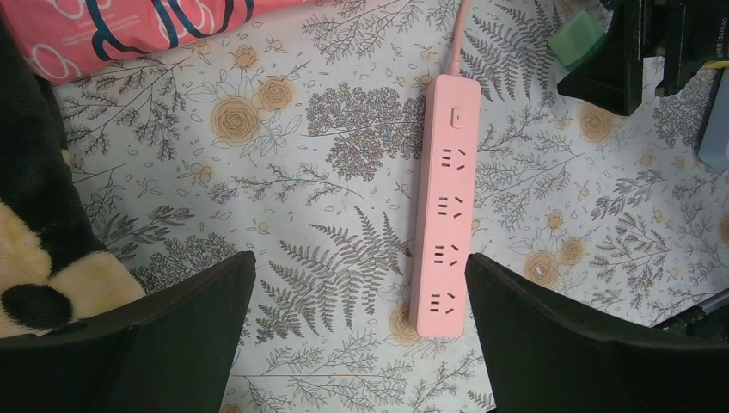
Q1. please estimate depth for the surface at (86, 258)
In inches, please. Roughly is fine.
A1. Around 8 inches.

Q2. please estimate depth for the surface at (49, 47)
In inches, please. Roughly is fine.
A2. Around 10 inches.

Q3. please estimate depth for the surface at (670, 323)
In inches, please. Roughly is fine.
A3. Around 16 inches.

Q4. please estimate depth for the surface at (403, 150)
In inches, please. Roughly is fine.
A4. Around 14 inches.

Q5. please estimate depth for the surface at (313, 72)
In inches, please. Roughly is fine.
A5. Around 13 inches.

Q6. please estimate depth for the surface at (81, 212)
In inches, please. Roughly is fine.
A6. Around 8 inches.

